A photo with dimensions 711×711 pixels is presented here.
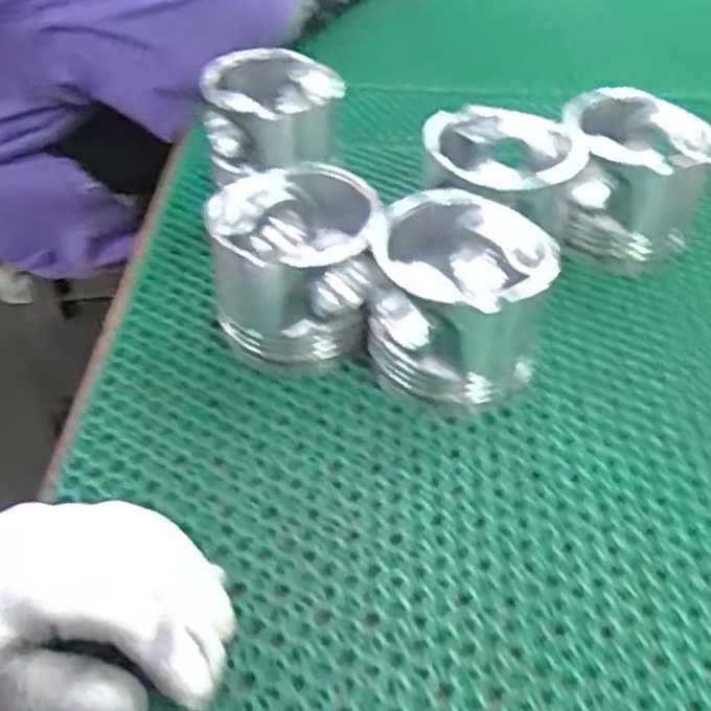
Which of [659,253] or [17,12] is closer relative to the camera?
[659,253]

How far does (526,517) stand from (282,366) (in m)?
0.16

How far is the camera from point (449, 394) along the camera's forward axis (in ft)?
1.41

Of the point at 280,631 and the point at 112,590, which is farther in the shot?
the point at 280,631

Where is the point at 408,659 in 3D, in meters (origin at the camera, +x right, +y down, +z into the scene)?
(0.023, 0.130, 0.346)

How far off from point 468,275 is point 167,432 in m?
0.19

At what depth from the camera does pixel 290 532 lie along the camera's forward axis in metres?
0.39

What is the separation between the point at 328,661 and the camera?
34.5 centimetres

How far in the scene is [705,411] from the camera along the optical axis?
0.45 metres

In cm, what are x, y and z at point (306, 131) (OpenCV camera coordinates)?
(-3.3, -15.4, 53.5)

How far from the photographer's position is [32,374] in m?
1.45

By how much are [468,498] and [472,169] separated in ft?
0.67

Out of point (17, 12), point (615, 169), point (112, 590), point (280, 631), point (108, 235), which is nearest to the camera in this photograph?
point (112, 590)

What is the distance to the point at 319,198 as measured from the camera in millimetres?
480

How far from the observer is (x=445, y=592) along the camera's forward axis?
368 millimetres

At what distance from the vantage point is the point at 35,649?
30.7cm

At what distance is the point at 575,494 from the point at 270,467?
15.8cm

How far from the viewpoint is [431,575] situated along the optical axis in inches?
14.73

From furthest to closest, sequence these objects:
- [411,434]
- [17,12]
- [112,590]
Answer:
[17,12]
[411,434]
[112,590]

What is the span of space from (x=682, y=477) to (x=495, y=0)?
1197 mm

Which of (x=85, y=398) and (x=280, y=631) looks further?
(x=85, y=398)

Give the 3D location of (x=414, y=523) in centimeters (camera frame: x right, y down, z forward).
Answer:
(2.9, 8.2, 39.3)

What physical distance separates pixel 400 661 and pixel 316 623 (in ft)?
0.13
